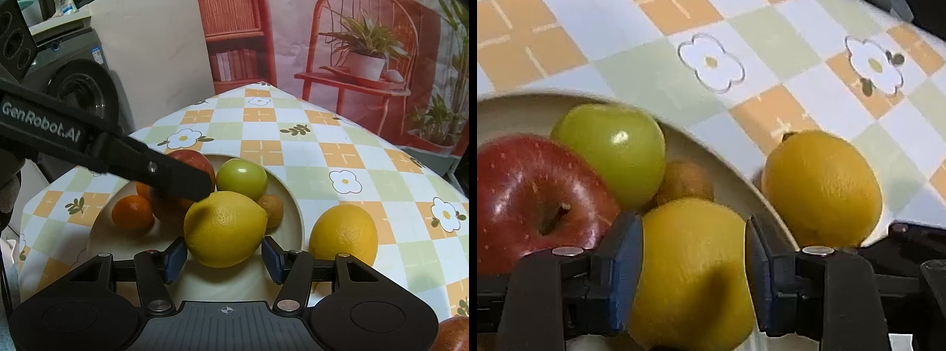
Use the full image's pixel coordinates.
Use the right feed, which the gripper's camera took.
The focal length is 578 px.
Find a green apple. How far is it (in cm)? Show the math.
Location: (616, 152)
Edges: (578, 105), (659, 186)
Size in pixels = sqrt((659 - 578)^2 + (186 - 105)^2) = 115 px
Real size ≈ 4.4 cm
Depth = focal length * real size / size in pixels = 578 * 4.4 / 115 = 22.1 cm
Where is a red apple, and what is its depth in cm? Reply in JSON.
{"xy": [520, 202], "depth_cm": 16.0}
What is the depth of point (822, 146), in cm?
26.1
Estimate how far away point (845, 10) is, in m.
0.46
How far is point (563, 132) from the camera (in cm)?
21.2
